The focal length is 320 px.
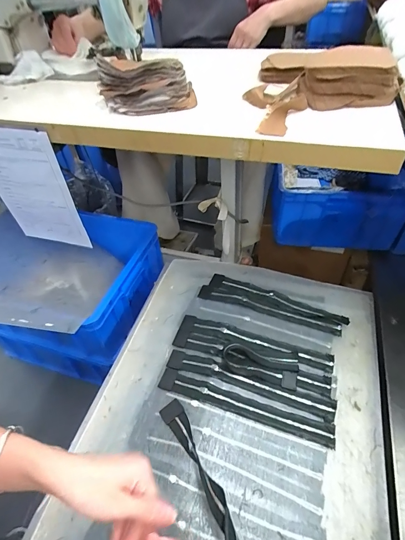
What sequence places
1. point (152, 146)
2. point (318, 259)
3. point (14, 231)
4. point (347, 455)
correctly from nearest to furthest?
point (347, 455)
point (152, 146)
point (14, 231)
point (318, 259)

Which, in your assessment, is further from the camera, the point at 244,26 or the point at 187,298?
the point at 244,26

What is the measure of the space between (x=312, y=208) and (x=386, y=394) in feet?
1.636

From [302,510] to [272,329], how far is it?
0.290 metres

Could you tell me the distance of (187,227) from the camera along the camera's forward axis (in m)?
1.612

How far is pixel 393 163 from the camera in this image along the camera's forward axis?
18.33 inches

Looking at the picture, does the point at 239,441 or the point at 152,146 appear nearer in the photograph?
the point at 239,441

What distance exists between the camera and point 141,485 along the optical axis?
312 millimetres

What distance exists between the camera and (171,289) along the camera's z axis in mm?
741

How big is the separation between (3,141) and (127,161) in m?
0.593

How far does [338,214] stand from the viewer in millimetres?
894

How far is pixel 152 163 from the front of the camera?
1317 millimetres

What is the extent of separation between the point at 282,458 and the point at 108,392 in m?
0.310

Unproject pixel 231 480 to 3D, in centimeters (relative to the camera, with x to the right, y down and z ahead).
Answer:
(4.2, 30.4, 45.5)

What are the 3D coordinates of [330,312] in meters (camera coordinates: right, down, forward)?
(0.264, 0.089, 0.654)

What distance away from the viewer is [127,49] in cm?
79.3

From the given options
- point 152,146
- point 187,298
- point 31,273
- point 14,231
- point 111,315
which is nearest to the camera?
point 152,146

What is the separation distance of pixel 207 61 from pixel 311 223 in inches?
22.41

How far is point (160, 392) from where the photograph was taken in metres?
0.548

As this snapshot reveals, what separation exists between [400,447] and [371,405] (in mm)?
178

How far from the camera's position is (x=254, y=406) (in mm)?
526

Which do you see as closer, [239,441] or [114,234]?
[239,441]

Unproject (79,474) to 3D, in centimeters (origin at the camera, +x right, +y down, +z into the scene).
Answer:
(-11.6, 19.4, 29.9)
